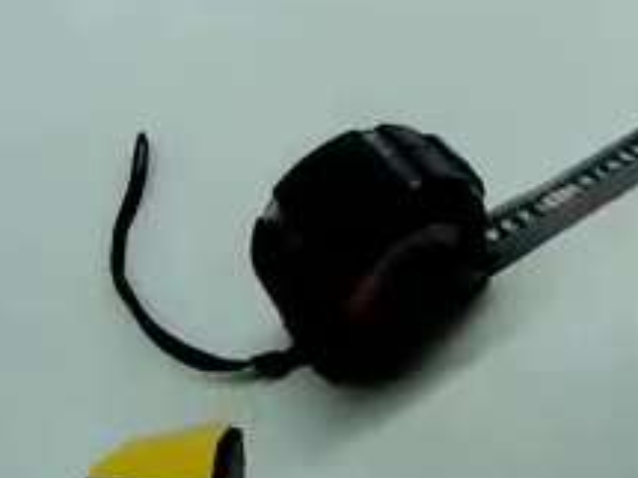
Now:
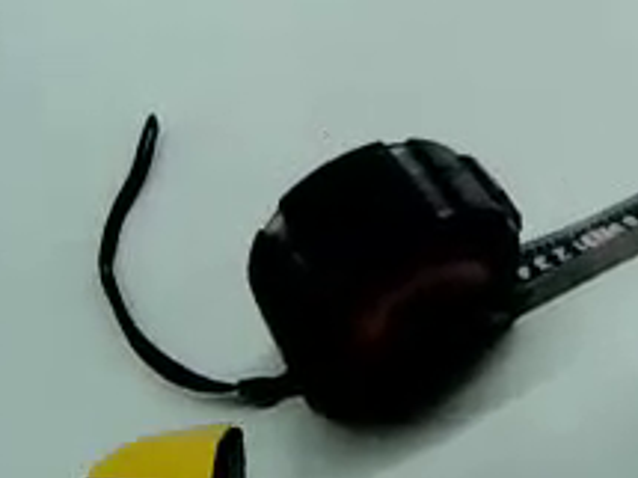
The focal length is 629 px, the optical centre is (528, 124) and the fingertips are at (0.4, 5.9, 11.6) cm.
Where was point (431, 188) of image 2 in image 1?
[402, 164]
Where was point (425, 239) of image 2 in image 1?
[401, 212]
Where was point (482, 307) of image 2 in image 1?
[459, 267]
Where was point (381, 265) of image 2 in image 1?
[365, 240]
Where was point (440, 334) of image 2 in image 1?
[423, 292]
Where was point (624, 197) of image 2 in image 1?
[579, 160]
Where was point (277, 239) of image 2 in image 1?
[275, 224]
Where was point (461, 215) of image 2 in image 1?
[430, 184]
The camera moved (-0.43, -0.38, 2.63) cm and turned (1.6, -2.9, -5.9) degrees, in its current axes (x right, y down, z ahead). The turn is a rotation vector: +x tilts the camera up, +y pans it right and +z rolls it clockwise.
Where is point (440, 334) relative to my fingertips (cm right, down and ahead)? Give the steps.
In image 1: (423, 292)
Lens distortion: too large to triangulate
Estimated depth ≈ 19.3 cm
Right of the camera ≈ -2.8 cm
Down from the camera ≈ 6.7 cm
Offset = (right, down, depth) - fingertips = (-2.8, 6.7, 19.3) - (0.4, 5.9, 11.6) = (-3.2, 0.8, 7.7) cm
Between the fingers? no
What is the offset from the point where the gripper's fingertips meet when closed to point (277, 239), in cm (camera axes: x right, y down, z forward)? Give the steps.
In image 1: (275, 224)
Lens distortion: too large to triangulate
Estimated depth ≈ 16.0 cm
Right of the camera ≈ -6.8 cm
Down from the camera ≈ 3.1 cm
Offset = (right, down, depth) - fingertips = (-6.8, 3.1, 16.0) - (0.4, 5.9, 11.6) = (-7.2, -2.8, 4.4) cm
Between the fingers? no
